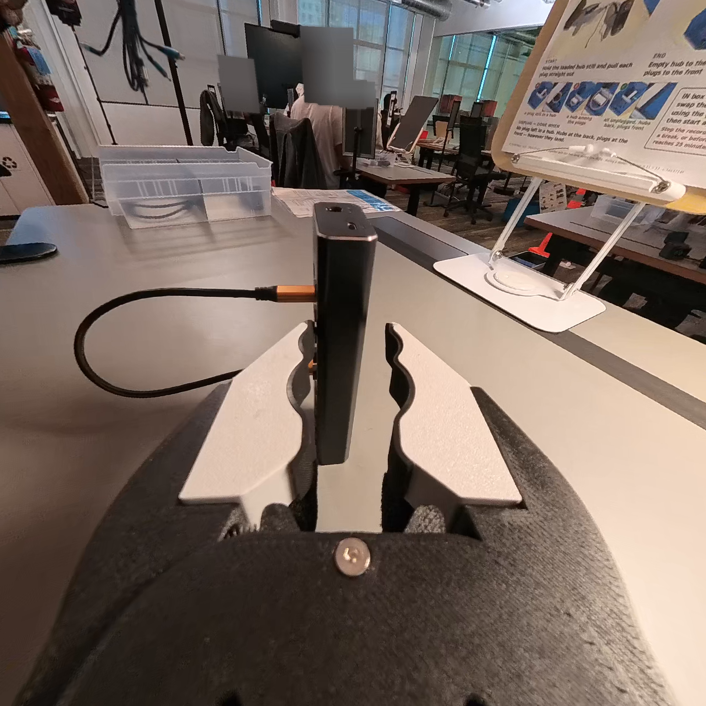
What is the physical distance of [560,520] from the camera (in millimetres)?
60

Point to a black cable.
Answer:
[152, 294]

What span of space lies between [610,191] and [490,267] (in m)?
0.176

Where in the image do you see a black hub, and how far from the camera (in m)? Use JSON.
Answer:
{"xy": [342, 343], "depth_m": 0.140}

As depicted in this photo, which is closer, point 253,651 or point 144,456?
point 253,651

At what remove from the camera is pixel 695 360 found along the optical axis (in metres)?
0.358

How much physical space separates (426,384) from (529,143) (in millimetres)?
531

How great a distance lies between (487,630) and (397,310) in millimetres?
365

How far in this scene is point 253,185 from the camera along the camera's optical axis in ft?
1.963

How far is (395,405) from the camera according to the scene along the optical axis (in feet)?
0.879

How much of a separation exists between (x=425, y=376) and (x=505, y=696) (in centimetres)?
7.2

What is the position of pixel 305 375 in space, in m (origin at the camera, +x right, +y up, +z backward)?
(-0.018, -0.008, -0.109)

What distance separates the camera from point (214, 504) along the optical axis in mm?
62

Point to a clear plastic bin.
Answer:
[183,183]

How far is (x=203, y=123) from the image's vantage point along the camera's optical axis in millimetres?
3720

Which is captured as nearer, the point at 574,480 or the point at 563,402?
the point at 574,480

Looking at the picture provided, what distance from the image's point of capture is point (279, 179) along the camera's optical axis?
228.7cm

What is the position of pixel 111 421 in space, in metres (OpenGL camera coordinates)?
(-0.189, -0.053, -0.232)

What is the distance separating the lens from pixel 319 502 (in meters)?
0.198

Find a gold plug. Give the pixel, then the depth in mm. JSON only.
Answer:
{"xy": [296, 294], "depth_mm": 144}

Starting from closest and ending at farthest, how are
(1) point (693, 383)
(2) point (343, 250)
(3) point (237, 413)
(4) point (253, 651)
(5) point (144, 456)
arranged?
(4) point (253, 651) → (3) point (237, 413) → (2) point (343, 250) → (5) point (144, 456) → (1) point (693, 383)
